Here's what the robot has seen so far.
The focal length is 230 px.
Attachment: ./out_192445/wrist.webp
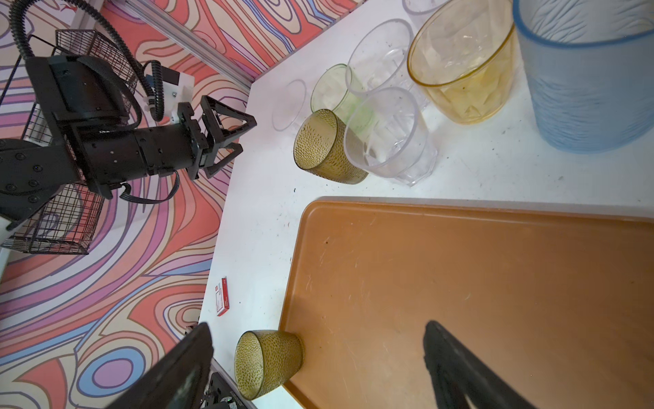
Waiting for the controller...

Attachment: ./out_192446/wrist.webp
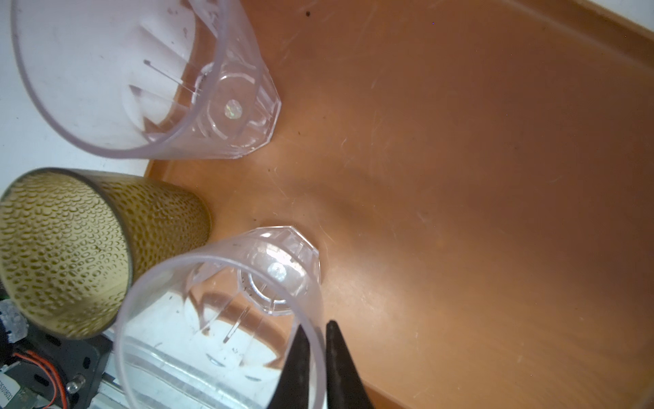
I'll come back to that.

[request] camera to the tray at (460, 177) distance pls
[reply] About 152 mm from the camera.
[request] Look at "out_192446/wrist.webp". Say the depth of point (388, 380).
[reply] Approximately 172 mm.
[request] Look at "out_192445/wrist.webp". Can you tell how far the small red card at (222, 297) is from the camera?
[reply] The small red card at (222, 297) sits about 530 mm away.
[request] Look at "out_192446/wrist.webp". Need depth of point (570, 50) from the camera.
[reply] 138 mm.
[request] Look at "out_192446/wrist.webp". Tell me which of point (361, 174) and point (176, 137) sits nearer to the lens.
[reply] Point (176, 137) is closer to the camera.
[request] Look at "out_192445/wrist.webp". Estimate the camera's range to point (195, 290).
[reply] Maybe 662 mm.
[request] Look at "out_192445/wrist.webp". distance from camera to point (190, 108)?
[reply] The depth is 304 mm.
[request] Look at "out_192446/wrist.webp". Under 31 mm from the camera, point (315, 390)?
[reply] no
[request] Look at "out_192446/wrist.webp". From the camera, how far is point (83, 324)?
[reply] Estimated at 114 mm.
